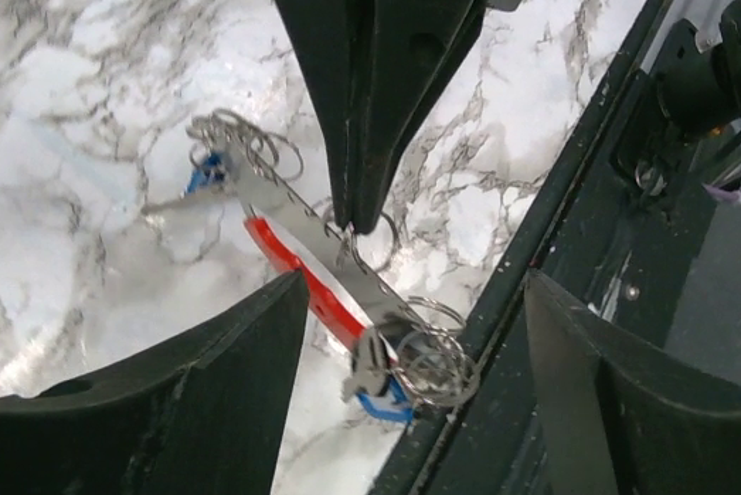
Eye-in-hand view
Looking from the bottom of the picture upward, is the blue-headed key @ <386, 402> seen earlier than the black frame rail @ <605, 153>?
yes
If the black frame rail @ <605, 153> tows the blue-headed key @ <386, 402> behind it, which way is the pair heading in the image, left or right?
right
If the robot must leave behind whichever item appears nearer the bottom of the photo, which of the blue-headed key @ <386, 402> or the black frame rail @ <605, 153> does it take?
the black frame rail
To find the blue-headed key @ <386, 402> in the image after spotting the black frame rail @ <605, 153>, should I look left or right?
left
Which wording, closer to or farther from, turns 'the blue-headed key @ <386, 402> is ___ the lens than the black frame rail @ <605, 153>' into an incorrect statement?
farther from
